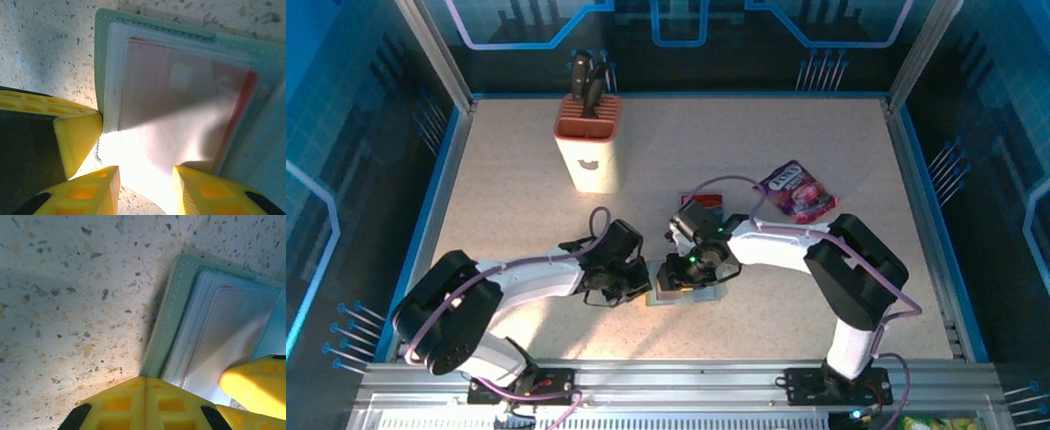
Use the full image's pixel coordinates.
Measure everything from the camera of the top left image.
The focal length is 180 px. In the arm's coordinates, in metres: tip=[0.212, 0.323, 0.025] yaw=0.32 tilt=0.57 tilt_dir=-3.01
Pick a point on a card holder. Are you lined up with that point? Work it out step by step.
Card holder: pixel (100, 53)
Where the gripper would land: (154, 164)
Offset right in the picture ≈ -0.034 m
Offset up in the picture ≈ 0.061 m
Picture right, in the arm's axes = (cos(yaw), sin(yaw)) = (cos(0.32), sin(0.32)) = (0.949, 0.315)
Picture up, in the arm's axes = (-sin(yaw), cos(yaw)) = (-0.315, 0.949)
Move = offset right · picture right + offset up · picture up = -0.034 · (0.949, 0.315) + 0.061 · (-0.315, 0.949) = (-0.051, 0.047) m
New position = tip + move = (0.212, 0.323) + (-0.051, 0.047) = (0.161, 0.370) m
Length of the move = √((-0.051)² + 0.047²) = 0.069 m
Lined up (within 0.02 m)? 0.069 ≥ 0.02, so no
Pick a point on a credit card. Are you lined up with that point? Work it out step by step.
Credit card: pixel (192, 80)
Where the gripper would land: (154, 164)
Offset right in the picture ≈ 0.018 m
Offset up in the picture ≈ 0.051 m
Picture right, in the arm's axes = (cos(yaw), sin(yaw)) = (cos(0.32), sin(0.32)) = (0.949, 0.315)
Picture up, in the arm's axes = (-sin(yaw), cos(yaw)) = (-0.315, 0.949)
Move = offset right · picture right + offset up · picture up = 0.018 · (0.949, 0.315) + 0.051 · (-0.315, 0.949) = (0.001, 0.054) m
New position = tip + move = (0.212, 0.323) + (0.001, 0.054) = (0.213, 0.377) m
Length of the move = √(0.001² + 0.054²) = 0.054 m
Lined up (within 0.02 m)? 0.054 ≥ 0.02, so no
